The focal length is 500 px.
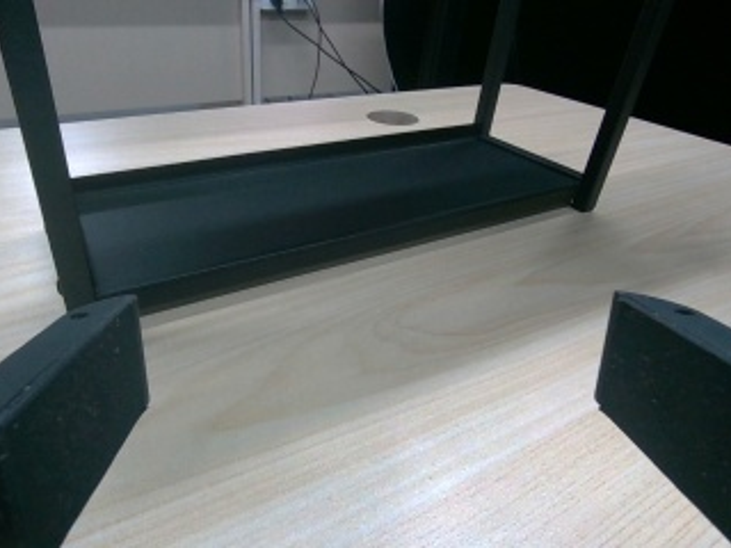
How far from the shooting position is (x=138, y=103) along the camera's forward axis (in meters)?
1.285

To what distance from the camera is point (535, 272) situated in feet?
0.969

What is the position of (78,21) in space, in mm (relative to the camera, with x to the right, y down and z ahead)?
(-683, -602, 1129)

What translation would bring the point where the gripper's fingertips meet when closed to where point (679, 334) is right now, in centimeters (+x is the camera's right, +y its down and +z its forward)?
(4.6, 0.2, -3.5)

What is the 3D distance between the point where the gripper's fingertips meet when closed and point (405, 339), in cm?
12.2

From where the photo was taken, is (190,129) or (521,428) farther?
(190,129)

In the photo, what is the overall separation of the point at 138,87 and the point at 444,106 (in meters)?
0.993

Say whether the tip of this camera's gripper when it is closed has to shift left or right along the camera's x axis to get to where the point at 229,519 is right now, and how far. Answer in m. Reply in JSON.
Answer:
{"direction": "left", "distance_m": 0.044}

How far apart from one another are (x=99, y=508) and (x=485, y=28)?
4.353 ft

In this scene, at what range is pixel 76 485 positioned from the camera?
0.071 metres

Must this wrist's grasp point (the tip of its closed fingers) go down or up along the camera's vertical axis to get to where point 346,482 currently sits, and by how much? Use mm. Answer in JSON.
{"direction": "down", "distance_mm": 63}

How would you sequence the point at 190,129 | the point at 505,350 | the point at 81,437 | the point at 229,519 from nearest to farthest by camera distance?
the point at 81,437
the point at 229,519
the point at 505,350
the point at 190,129

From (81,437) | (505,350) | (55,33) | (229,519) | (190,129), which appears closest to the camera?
(81,437)

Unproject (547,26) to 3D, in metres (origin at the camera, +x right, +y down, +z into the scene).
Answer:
(0.371, -0.510, 1.043)

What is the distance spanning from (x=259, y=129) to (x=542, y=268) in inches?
12.28

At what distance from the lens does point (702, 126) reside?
89.4 centimetres

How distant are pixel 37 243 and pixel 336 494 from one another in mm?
239

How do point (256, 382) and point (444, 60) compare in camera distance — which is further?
point (444, 60)

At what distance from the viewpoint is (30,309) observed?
22.9 cm

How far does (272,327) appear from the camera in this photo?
22.9 centimetres

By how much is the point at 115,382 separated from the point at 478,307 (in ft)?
0.669

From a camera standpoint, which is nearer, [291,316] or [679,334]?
[679,334]

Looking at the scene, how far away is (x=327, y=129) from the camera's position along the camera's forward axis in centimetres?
49.8

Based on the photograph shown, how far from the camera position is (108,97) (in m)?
1.241

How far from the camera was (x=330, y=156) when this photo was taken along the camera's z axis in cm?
39.4

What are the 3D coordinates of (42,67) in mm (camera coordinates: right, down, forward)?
(-109, -70, 159)

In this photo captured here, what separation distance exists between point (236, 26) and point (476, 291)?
51.33 inches
